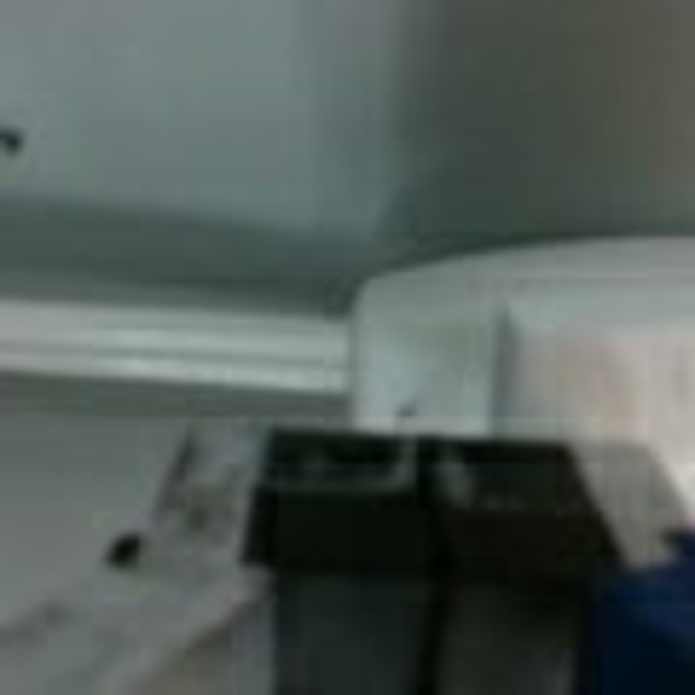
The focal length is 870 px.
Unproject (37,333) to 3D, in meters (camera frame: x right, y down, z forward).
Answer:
(-0.030, -0.004, 0.077)

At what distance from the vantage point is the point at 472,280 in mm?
71

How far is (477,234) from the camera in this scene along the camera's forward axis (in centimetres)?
8.1

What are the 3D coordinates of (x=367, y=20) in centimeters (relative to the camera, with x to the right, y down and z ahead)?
(-0.1, -3.0, 7.4)

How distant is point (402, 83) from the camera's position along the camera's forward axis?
0.08m

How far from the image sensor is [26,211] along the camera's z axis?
0.271 ft

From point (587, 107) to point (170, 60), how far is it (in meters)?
0.04

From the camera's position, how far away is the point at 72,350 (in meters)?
0.08

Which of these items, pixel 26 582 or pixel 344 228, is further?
pixel 26 582

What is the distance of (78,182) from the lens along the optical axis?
0.266 feet

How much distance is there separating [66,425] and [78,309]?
0.82 inches

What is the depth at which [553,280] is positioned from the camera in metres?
0.07

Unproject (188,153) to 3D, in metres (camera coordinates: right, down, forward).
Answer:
(-0.017, -0.020, 0.079)

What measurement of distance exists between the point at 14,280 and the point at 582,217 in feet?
0.18

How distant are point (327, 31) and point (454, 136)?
1.4 centimetres

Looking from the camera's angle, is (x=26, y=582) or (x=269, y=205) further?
(x=26, y=582)

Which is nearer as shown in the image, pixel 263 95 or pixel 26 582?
pixel 263 95

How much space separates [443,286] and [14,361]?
39 millimetres

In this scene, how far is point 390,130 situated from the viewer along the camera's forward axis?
0.255ft

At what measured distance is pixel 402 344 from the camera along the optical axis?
0.07 metres
